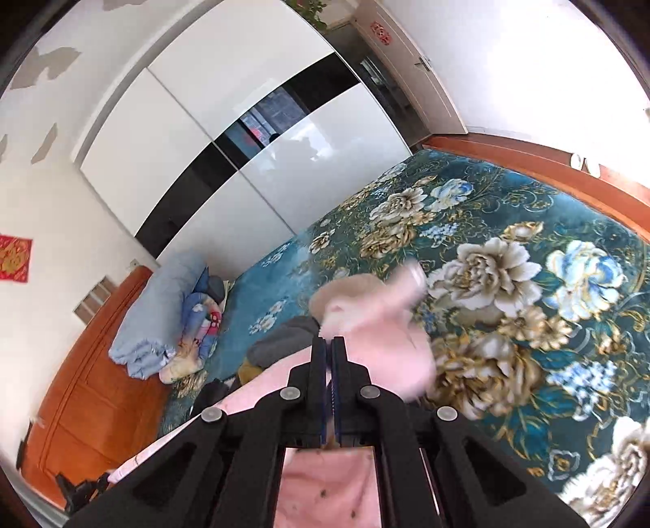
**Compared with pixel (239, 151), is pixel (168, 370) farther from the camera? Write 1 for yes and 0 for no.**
0

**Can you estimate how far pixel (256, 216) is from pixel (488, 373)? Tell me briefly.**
About 161.7 cm.

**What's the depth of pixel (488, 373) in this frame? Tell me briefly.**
Estimated at 34.8 cm.

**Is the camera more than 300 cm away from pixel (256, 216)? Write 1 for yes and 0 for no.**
0

